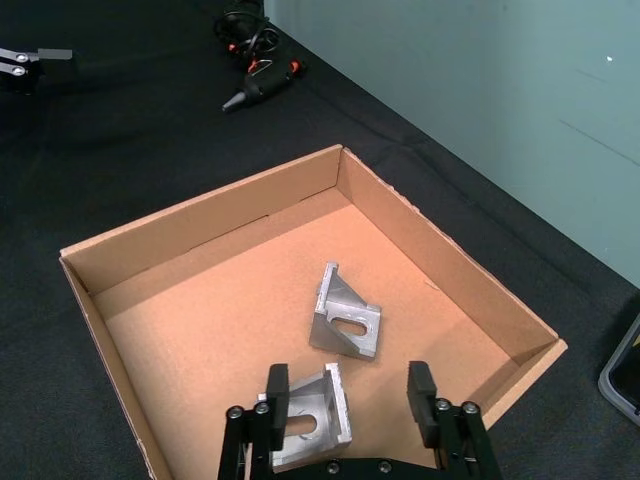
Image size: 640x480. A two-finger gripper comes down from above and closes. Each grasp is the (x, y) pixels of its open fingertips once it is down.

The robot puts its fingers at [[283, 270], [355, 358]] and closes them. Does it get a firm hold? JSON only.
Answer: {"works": false, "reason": "slips"}

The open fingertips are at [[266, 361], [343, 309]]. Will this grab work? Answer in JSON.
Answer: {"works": false, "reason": "slips"}

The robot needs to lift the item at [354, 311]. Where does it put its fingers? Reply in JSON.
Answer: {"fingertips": [[271, 334], [394, 306]]}

